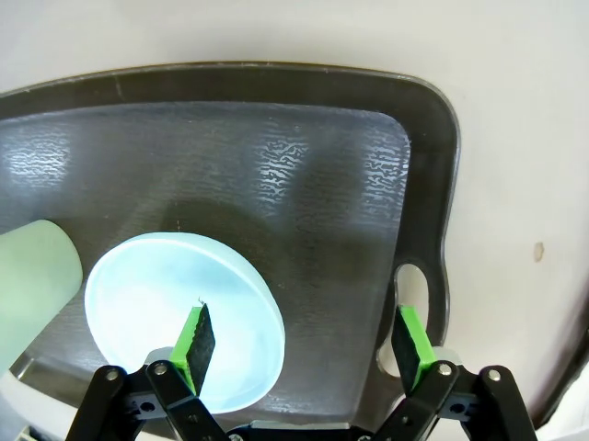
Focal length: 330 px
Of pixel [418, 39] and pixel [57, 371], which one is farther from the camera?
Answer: pixel [57, 371]
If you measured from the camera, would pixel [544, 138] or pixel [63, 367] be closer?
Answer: pixel [544, 138]
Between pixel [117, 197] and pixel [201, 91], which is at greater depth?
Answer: pixel [117, 197]
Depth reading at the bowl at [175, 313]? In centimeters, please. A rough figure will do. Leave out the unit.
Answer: 16
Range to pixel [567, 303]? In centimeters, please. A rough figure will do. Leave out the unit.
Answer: 20
